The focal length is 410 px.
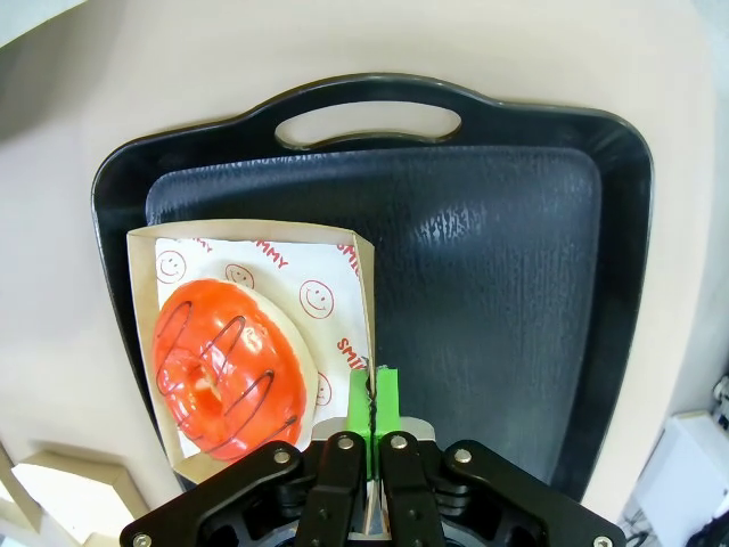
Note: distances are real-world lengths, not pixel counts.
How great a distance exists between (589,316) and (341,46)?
0.204 meters

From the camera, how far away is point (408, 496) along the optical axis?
8.1 cm

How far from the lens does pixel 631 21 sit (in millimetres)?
166

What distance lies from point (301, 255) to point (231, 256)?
32mm

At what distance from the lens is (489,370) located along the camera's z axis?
23.6 centimetres

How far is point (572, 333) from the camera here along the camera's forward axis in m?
0.227

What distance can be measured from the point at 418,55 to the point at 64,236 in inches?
9.23

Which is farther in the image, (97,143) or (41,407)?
(41,407)

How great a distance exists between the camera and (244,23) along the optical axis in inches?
6.86

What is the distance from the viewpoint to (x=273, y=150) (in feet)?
0.622

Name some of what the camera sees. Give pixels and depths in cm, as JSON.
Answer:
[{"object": "cardboard box", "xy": [245, 230], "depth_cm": 16.6}, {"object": "glossy red-iced donut", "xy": [228, 370], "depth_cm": 15.9}, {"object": "black tray", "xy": [490, 285], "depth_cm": 21.8}, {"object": "beige table", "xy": [103, 80], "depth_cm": 18.1}, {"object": "carton", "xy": [139, 268], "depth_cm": 18.0}]

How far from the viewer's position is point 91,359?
244mm

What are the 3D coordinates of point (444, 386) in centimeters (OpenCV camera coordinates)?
(4.7, 6.3, 24.0)

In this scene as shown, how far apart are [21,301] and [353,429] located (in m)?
0.278

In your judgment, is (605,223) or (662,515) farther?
(662,515)

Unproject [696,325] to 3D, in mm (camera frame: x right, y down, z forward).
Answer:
(1263, 163, 1213)

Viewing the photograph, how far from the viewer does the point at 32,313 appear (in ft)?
0.762

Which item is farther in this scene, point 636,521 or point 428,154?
point 636,521
